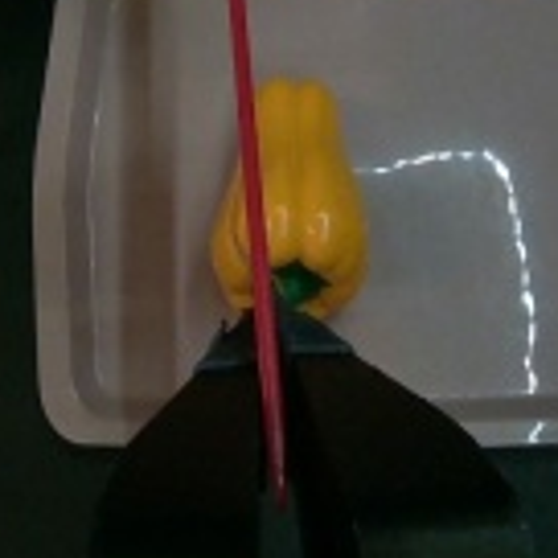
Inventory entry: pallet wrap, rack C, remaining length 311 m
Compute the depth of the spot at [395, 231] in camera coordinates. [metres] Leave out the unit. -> 0.256
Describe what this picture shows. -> A dark gripper reaches toward a shiny yellow bell pepper, possibly a toy, on a pale tray, with a thin red strip crossing the view.
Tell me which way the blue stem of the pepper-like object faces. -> The stem is green rather than blue, and it faces the gripper at the bottom of the photo.
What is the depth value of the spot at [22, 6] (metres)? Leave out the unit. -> 0.283
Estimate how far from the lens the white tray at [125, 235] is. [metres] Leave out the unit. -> 0.257
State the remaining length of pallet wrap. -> 311 m
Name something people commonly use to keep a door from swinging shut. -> A doorstop
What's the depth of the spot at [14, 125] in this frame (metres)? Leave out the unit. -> 0.271
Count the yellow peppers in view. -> There is one yellow pepper.
